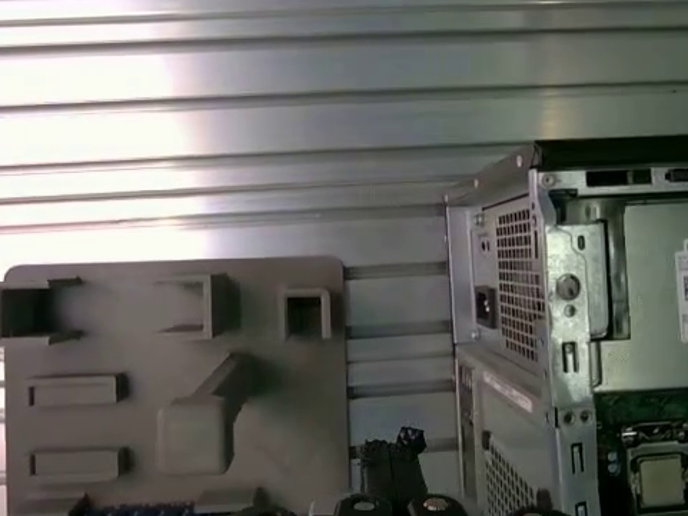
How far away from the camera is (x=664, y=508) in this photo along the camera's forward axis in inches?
14.50

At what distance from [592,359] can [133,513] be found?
11.36 inches

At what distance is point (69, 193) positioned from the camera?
0.374 meters

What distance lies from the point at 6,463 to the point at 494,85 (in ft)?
1.332

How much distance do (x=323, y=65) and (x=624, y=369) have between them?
26.5cm

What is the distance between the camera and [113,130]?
1.230 ft

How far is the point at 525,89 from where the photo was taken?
386mm

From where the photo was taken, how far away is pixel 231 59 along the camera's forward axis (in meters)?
0.378

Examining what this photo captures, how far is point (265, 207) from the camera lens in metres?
0.378

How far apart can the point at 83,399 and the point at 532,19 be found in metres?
0.391

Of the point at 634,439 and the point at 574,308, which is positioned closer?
the point at 574,308

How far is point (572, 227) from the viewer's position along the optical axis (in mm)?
215

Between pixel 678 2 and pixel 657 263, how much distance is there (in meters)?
0.270

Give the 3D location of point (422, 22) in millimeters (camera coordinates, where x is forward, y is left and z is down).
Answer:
(383, -54, -162)

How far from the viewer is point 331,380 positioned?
37.5 cm

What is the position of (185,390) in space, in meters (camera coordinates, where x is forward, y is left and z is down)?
(0.369, 0.102, 0.086)

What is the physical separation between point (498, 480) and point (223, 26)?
0.326 m

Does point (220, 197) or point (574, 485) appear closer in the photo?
point (574, 485)

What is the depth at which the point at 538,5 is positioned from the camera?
387 millimetres

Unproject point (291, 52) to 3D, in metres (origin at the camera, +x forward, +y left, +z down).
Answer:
(0.379, 0.036, -0.139)

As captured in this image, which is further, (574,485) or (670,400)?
(670,400)
